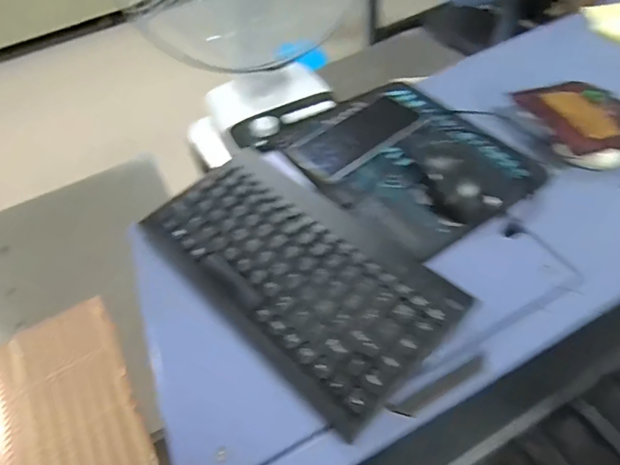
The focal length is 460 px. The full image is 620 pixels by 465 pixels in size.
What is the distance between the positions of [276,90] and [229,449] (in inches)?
32.65

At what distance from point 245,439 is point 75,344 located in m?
0.484

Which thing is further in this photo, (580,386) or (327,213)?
(327,213)

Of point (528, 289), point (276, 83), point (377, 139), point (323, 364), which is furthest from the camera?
point (276, 83)

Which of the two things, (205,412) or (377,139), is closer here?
(205,412)

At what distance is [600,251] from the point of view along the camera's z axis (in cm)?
41.3

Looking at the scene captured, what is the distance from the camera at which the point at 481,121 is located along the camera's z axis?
542 millimetres

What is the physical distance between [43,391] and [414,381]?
0.586 metres

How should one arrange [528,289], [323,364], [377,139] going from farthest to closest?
[377,139] > [528,289] > [323,364]

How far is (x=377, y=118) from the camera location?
550 millimetres

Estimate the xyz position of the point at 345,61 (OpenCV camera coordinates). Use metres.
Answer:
(0.092, -0.444, 1.196)

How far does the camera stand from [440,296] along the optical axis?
372mm

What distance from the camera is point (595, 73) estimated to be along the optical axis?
1.963 ft

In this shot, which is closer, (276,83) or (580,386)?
(580,386)

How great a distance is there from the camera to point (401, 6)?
86.58 inches

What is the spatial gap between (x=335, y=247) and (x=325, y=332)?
81 mm

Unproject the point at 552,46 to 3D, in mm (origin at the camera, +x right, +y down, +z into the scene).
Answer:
(337, -258, 639)

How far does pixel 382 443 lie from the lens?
32.2cm

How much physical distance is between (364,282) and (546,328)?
0.150 meters

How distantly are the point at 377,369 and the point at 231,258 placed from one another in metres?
0.164

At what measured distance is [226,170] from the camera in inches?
19.00

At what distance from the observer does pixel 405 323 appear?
1.171ft

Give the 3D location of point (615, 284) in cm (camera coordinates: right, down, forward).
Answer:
(25.6, 4.4, 38.7)
